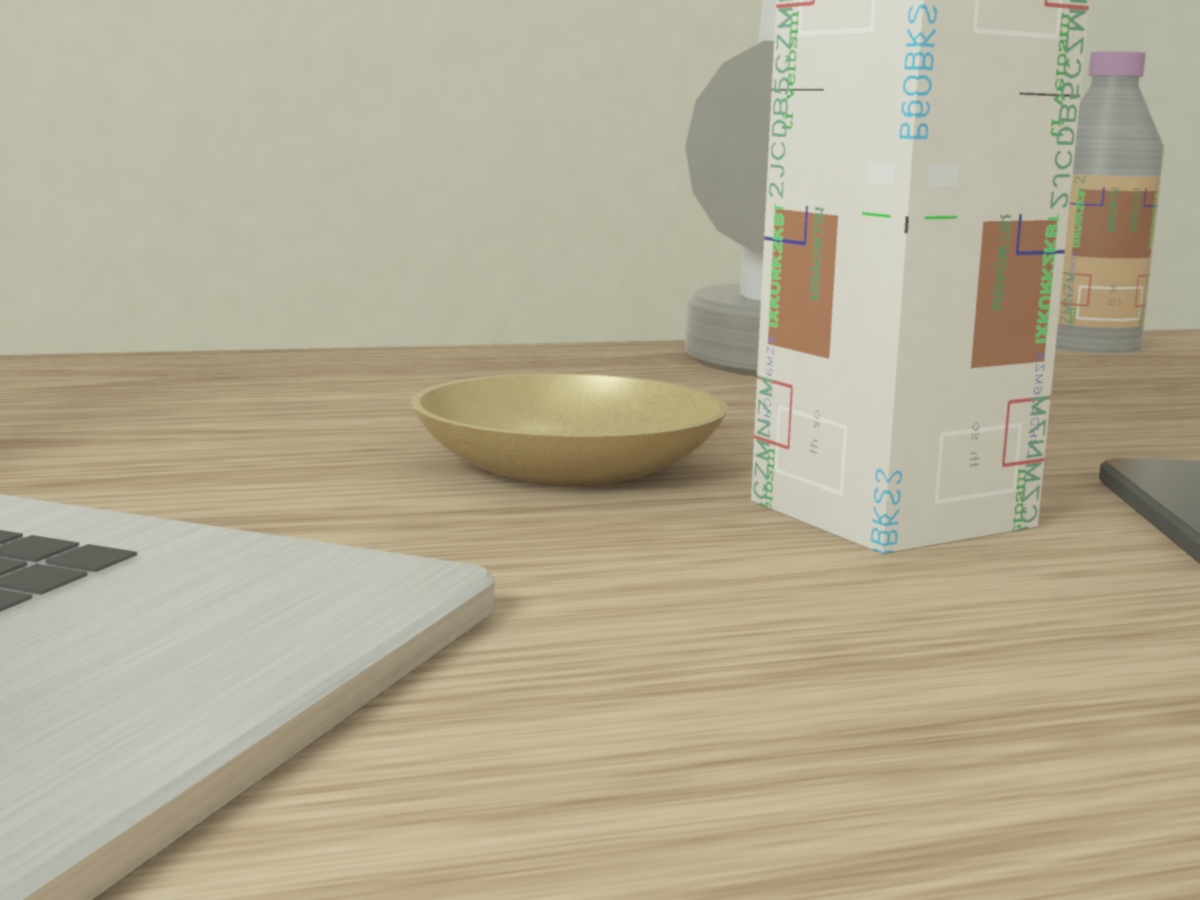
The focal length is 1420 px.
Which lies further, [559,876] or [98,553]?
[98,553]

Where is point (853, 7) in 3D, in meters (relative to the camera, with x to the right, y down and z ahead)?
(0.074, -0.130, 0.416)

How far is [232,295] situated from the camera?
299.5 centimetres

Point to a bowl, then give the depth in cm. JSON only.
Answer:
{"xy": [569, 414], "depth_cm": 56.5}

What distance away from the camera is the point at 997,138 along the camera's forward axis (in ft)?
1.37

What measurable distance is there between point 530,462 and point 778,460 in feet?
0.27

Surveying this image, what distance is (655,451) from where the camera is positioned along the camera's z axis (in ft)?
1.57

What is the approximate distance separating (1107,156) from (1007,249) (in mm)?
419

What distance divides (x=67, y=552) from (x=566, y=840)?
0.592 feet

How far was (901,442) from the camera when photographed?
1.387 feet

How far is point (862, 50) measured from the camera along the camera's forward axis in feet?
1.36

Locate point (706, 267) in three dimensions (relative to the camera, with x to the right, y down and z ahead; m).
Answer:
(0.267, -0.457, 3.562)

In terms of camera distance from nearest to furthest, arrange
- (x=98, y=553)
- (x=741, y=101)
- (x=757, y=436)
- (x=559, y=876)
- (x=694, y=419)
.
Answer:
1. (x=559, y=876)
2. (x=98, y=553)
3. (x=757, y=436)
4. (x=694, y=419)
5. (x=741, y=101)

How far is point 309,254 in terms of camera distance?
10.031 ft

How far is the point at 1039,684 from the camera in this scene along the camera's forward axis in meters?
0.33

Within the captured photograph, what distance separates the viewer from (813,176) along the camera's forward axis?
1.442 feet

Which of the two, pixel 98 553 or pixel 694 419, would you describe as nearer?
pixel 98 553

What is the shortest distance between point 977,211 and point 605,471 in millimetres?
147
